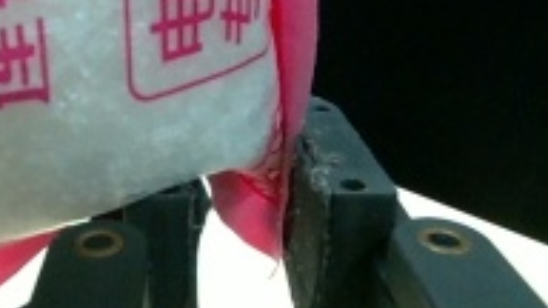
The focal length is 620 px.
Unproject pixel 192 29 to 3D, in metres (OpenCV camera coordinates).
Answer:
(-0.010, -0.016, 0.076)

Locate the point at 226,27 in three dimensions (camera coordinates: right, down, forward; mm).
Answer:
(-6, -17, 79)

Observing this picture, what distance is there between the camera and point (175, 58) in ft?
0.251

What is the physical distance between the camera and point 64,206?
0.077 metres

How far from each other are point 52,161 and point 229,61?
0.026 m

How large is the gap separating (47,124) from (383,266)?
4.5 cm

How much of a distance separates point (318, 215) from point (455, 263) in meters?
0.018

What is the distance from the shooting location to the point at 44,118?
7.0cm

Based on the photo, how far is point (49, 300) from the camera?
0.198 feet

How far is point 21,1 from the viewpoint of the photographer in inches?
2.47

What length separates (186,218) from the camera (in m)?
0.082

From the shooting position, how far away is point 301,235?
0.299ft

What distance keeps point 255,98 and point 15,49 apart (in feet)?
0.112

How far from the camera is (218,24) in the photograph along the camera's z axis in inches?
3.08

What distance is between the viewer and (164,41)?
0.074 metres

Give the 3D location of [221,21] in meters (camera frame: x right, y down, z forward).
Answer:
(-0.007, -0.017, 0.078)
